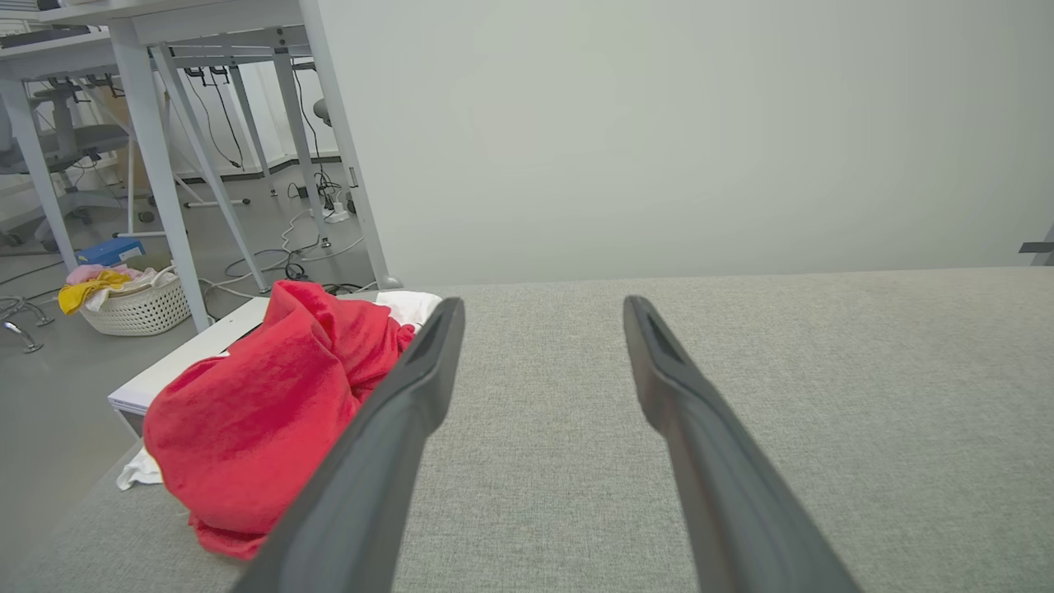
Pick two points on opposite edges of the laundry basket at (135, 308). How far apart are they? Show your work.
Actual size ≈ 12.8 cm
Edge pixels: (129, 293), (147, 335)
Apparent size = √((147 − 129)² + (335 − 293)²) = 46 px
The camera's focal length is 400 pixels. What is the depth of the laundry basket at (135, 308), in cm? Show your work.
Depth = focal length × actual size / apparent size = 400 × 12.8 / 46 = 111.3 cm
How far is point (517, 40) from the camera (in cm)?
55.9
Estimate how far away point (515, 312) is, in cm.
42.1
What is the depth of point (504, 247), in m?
0.730
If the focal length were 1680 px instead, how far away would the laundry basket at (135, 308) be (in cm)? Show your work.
Depth = focal length × actual size / apparent size = 1680 × 12.8 / 46 = 467.5 cm
